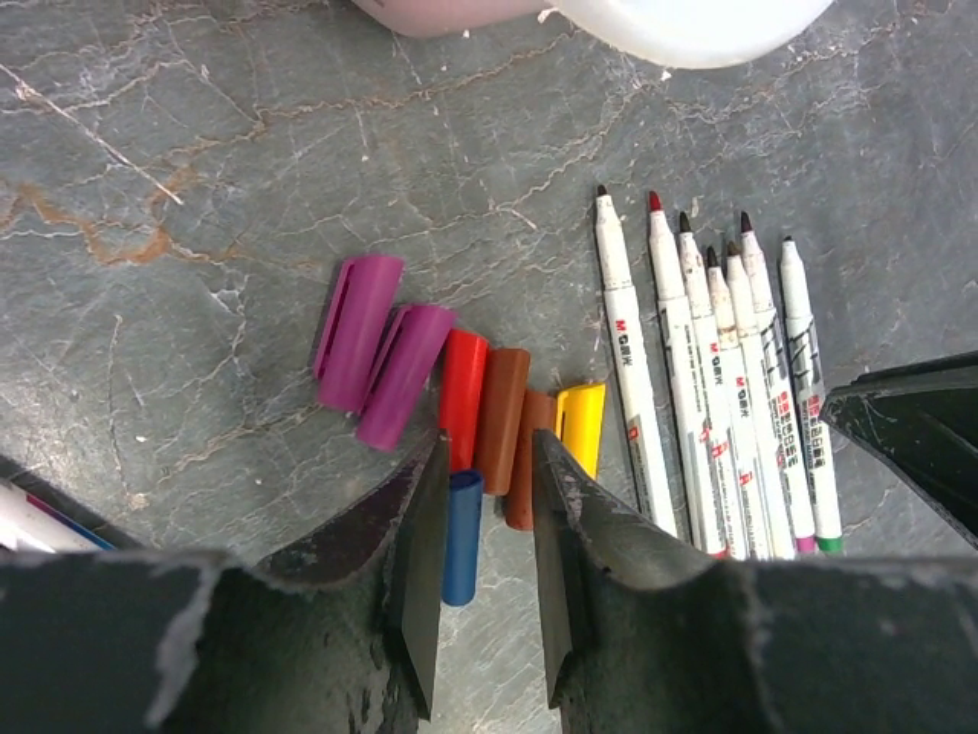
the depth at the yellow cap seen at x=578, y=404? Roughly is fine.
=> Somewhere near 7 inches.
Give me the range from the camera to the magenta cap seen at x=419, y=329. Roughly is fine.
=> Somewhere near 6 inches.
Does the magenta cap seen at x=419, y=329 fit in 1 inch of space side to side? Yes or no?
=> yes
